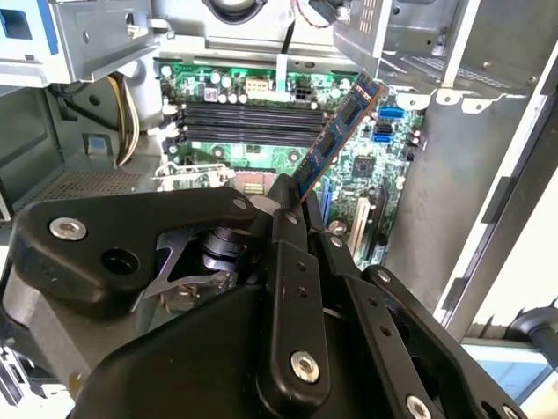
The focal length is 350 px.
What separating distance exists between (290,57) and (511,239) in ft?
0.73

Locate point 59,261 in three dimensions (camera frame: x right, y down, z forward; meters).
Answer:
(-0.041, 0.010, 0.064)

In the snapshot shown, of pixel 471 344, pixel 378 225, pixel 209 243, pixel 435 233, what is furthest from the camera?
pixel 471 344

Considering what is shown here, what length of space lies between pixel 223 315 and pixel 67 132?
1.111 ft

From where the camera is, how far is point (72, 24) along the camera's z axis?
165 millimetres

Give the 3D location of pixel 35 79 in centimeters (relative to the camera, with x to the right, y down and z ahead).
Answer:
(-11.4, -6.1, 16.1)

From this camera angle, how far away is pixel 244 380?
0.06 meters

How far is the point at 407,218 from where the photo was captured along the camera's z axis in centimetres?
36.6

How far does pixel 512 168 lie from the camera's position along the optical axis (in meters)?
0.19

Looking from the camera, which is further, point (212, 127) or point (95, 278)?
point (212, 127)

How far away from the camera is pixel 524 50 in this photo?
8.38 inches

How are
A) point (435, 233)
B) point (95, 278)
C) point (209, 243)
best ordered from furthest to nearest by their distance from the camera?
point (435, 233) > point (209, 243) > point (95, 278)

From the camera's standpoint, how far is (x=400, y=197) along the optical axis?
0.38 metres

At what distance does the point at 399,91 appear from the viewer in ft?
0.59

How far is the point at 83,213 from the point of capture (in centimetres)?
7.7

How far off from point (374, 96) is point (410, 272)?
26.9 centimetres

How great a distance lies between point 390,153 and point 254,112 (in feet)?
0.46

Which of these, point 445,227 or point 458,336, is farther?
point 445,227

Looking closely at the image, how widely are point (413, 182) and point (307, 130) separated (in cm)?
12.2

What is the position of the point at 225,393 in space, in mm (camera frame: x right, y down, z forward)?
(-9, 32, 60)

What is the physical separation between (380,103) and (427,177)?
8.2cm

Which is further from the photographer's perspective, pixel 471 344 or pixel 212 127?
pixel 471 344

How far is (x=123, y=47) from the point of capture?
0.742ft
